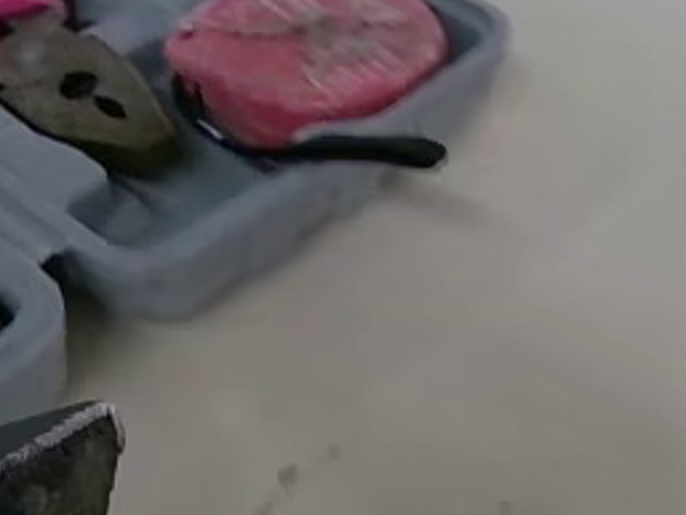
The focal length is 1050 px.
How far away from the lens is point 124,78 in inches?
9.37

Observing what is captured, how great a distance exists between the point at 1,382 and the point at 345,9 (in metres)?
0.129

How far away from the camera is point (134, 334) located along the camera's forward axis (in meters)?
0.204

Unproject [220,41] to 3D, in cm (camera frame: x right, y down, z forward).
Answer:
(-2.8, -4.9, 24.7)

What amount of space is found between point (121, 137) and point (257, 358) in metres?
0.059

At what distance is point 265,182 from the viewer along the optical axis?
214mm

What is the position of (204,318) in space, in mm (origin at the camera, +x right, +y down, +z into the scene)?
(-28, 13, 209)

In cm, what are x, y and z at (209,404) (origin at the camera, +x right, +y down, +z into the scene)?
(-2.5, 2.8, 19.4)

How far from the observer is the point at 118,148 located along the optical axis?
224mm

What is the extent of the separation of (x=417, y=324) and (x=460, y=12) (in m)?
0.093

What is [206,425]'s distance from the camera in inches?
7.51

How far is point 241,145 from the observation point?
0.755ft

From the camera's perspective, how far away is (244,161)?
23.1cm

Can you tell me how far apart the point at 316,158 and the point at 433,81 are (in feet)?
0.126

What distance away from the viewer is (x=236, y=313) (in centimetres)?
21.1

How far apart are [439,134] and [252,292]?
62mm

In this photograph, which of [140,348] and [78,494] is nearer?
[78,494]

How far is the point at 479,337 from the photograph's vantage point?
0.210 metres

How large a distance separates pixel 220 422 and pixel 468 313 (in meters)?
0.057
